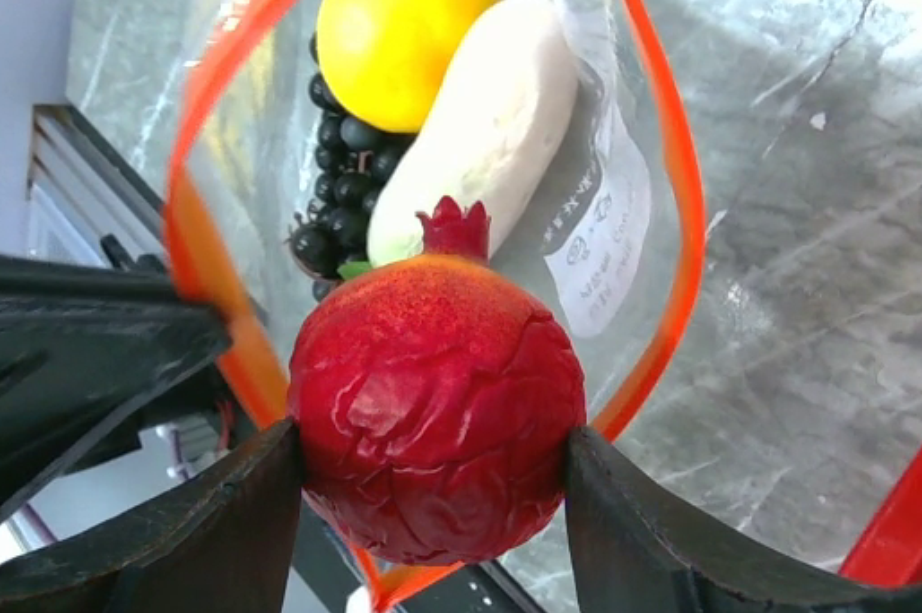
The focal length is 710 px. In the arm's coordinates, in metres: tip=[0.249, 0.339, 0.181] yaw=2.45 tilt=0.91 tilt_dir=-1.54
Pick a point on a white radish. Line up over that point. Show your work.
White radish: pixel (497, 122)
Where the gripper would land: (431, 438)
Gap right in the image ≈ -0.062 m (measured in the arm's xy plane; from this camera angle, the point appears right of the landing spot)
Gap up in the image ≈ 0.072 m
Image right, in the arm's axes = (cos(yaw), sin(yaw)) = (cos(2.45), sin(2.45)) = (-0.770, 0.638)
Image up, in the arm's axes = (-sin(yaw), cos(yaw)) = (-0.638, -0.770)
Move = gap right × image right + gap up × image up = -0.062 × (-0.770, 0.638) + 0.072 × (-0.638, -0.770) = (0.002, -0.095) m
Goal = tip + move = (0.249, 0.339) + (0.002, -0.095) = (0.251, 0.244) m
Distance to move = √(0.002² + (-0.095)²) = 0.095 m
Lined up before moving (within 0.02 m)? 0.095 ≥ 0.02, so no
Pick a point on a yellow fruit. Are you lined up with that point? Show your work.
Yellow fruit: pixel (397, 13)
Where the gripper would land: (431, 438)
Gap right in the image ≈ -0.107 m
Gap up in the image ≈ 0.114 m
Image right, in the arm's axes = (cos(yaw), sin(yaw)) = (cos(2.45), sin(2.45)) = (-0.770, 0.638)
Image up, in the arm's axes = (-sin(yaw), cos(yaw)) = (-0.638, -0.770)
Move = gap right × image right + gap up × image up = -0.107 × (-0.770, 0.638) + 0.114 × (-0.638, -0.770) = (0.010, -0.156) m
Goal = tip + move = (0.249, 0.339) + (0.010, -0.156) = (0.259, 0.183) m
Distance to move = √(0.010² + (-0.156)²) = 0.156 m
Lined up (within 0.02 m)? 0.156 ≥ 0.02, so no
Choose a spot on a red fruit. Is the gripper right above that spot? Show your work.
Red fruit: pixel (436, 400)
Where the gripper would land: (431, 438)
Gap right in the image ≈ 0.016 m
Gap up in the image ≈ 0.016 m
Image right, in the arm's axes = (cos(yaw), sin(yaw)) = (cos(2.45), sin(2.45)) = (-0.770, 0.638)
Image up, in the arm's axes = (-sin(yaw), cos(yaw)) = (-0.638, -0.770)
Move = gap right × image right + gap up × image up = 0.016 × (-0.770, 0.638) + 0.016 × (-0.638, -0.770) = (-0.023, -0.002) m
Goal = tip + move = (0.249, 0.339) + (-0.023, -0.002) = (0.226, 0.337) m
Distance to move = √((-0.023)² + (-0.002)²) = 0.023 m
Lined up (within 0.02 m)? 0.023 ≥ 0.02, so no
